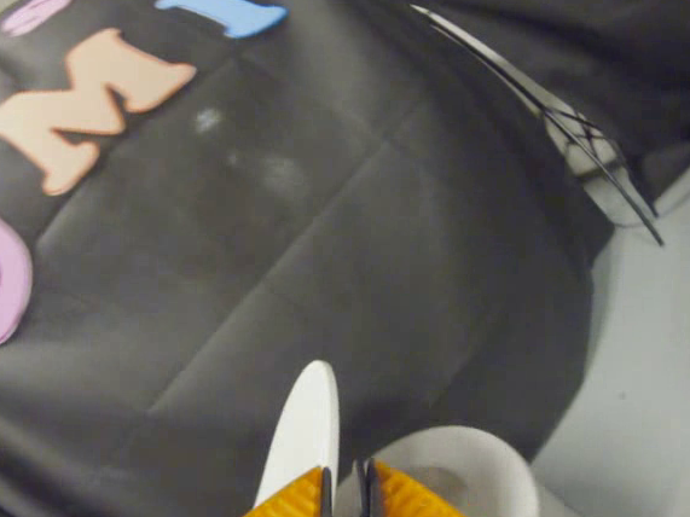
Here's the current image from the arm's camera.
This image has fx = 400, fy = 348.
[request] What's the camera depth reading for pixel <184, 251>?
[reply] 595 mm.
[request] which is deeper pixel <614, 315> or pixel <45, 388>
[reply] Pixel <614, 315>.
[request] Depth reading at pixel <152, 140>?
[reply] 599 mm.
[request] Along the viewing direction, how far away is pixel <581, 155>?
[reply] 847 mm.
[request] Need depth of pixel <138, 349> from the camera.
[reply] 561 mm.
